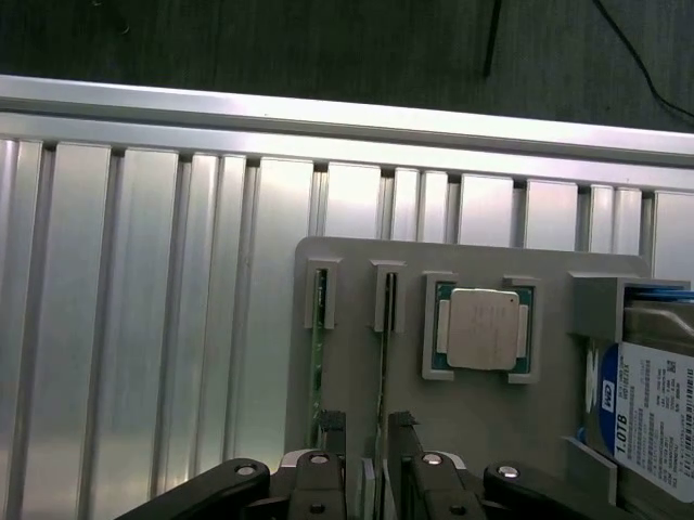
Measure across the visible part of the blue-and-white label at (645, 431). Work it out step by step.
Real size ≈ 5.9 cm
Opposite edges: (645, 347), (645, 478)
Apparent size = 478 - 347 = 131 px
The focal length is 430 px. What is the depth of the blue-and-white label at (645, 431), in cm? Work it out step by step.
Distance from the camera = focal length · real size / apparent size = 430 · 5.9 / 131 = 19.4 cm
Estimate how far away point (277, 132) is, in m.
0.26
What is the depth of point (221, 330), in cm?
24.5
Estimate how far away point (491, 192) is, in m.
0.25
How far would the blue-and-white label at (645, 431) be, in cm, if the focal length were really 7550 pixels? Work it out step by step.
Distance from the camera = focal length · real size / apparent size = 7550 · 5.9 / 131 = 340.0 cm
